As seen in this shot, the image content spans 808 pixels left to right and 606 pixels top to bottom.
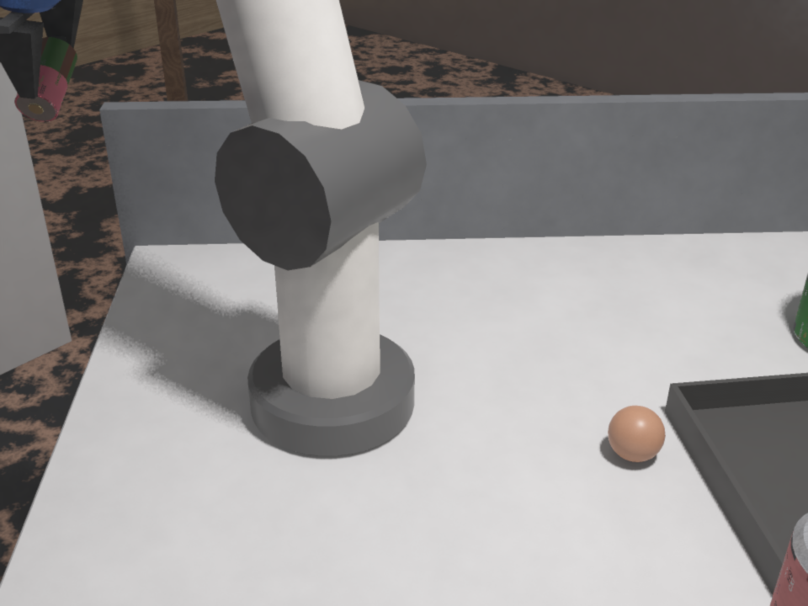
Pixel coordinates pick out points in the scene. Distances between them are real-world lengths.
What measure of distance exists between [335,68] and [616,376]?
13.72 inches

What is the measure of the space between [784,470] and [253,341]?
428 mm

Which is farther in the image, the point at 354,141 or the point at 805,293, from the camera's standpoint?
the point at 805,293

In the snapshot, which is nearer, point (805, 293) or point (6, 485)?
point (805, 293)

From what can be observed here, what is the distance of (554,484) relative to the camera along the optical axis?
64.8 cm

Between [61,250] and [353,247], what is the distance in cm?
206.5

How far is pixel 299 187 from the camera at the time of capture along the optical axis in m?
0.56

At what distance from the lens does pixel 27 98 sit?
0.73m

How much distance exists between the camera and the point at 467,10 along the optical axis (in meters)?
3.84

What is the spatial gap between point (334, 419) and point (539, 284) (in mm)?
302

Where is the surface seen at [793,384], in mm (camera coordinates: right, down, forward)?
(298, 62, 714)

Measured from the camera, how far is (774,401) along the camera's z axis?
0.72 meters

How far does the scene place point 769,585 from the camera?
0.57 meters

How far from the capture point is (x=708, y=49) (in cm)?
322.5

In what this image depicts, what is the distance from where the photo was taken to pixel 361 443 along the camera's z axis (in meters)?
0.67

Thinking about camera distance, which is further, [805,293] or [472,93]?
[472,93]

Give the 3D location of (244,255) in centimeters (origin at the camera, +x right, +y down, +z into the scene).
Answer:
(-15.8, -4.7, 92.3)
